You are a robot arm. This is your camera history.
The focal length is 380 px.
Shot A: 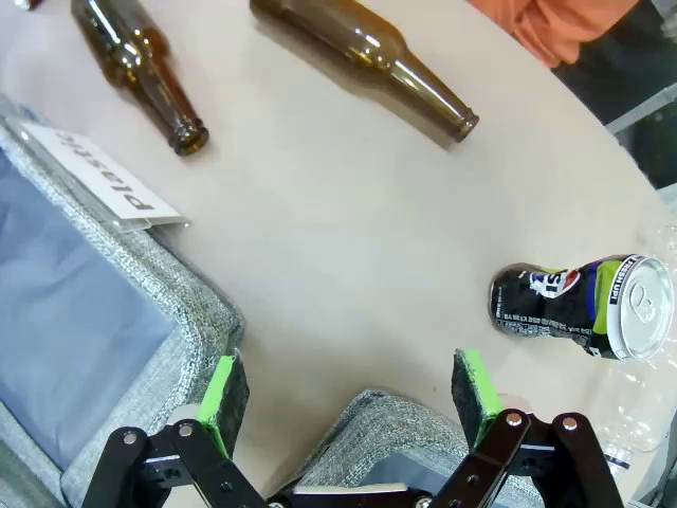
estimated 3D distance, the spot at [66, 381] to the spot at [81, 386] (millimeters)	14
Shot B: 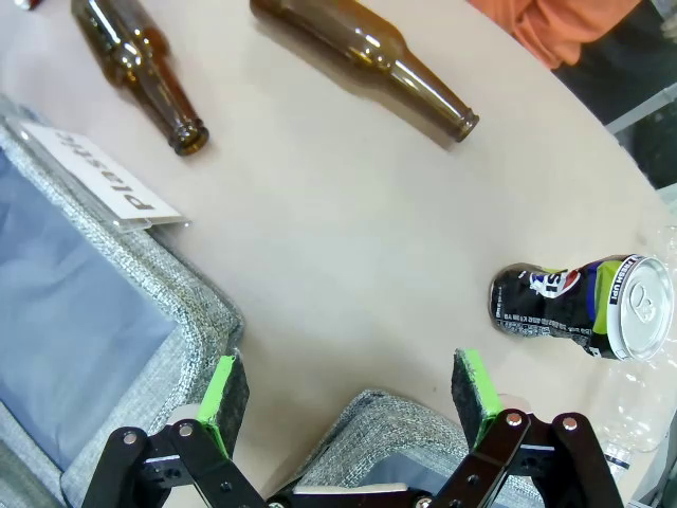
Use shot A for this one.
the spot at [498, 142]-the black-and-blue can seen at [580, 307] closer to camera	black-and-blue can seen at [580, 307]
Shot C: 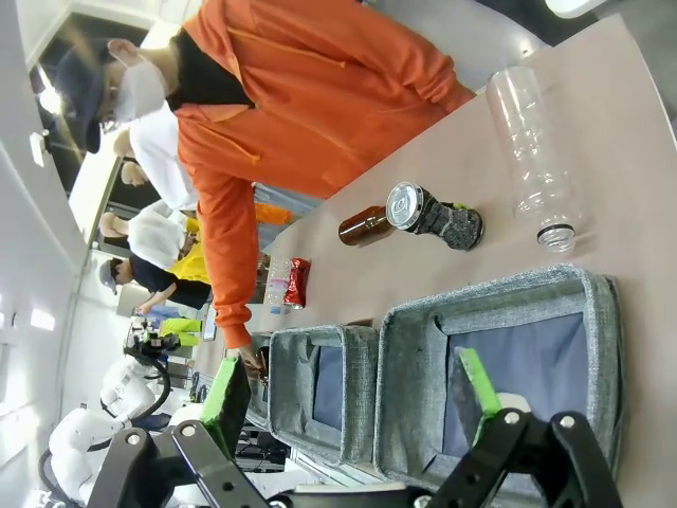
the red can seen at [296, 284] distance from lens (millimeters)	962
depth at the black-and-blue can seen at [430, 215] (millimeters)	444
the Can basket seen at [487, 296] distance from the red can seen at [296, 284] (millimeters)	636
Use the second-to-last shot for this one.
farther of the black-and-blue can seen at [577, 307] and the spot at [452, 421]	spot at [452, 421]
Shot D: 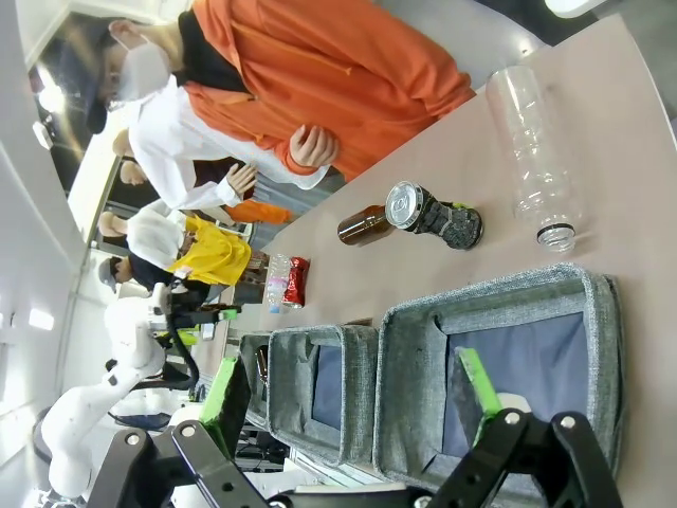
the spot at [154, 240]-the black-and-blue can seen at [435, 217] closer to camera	black-and-blue can seen at [435, 217]
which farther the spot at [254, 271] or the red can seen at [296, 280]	spot at [254, 271]
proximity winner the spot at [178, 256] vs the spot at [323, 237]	spot at [323, 237]
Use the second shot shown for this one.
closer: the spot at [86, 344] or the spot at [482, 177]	spot at [86, 344]
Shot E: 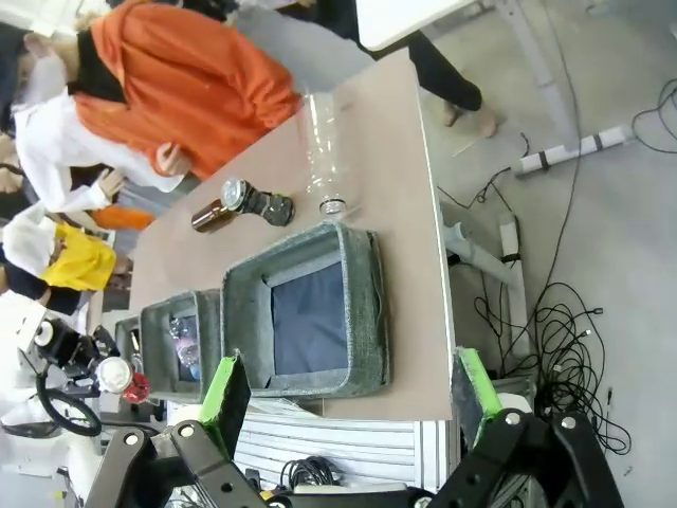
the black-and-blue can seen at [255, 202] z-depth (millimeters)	645
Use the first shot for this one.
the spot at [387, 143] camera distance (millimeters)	279
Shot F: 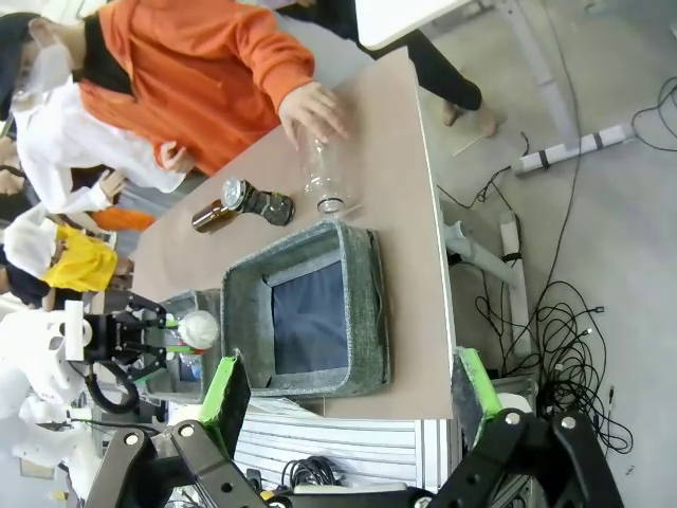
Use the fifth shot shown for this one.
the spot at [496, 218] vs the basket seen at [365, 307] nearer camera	basket seen at [365, 307]
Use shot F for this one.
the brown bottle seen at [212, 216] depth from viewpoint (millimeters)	845
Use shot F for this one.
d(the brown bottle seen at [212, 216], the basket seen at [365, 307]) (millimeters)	517
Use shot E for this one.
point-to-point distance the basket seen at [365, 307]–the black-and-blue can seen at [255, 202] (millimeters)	291
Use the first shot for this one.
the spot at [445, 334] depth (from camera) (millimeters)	268
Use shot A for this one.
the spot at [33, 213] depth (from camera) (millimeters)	215
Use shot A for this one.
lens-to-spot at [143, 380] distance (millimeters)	215
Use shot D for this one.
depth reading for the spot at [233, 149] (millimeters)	1140
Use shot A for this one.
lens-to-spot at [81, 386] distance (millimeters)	217
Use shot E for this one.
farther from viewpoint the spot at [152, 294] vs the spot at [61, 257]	spot at [61, 257]
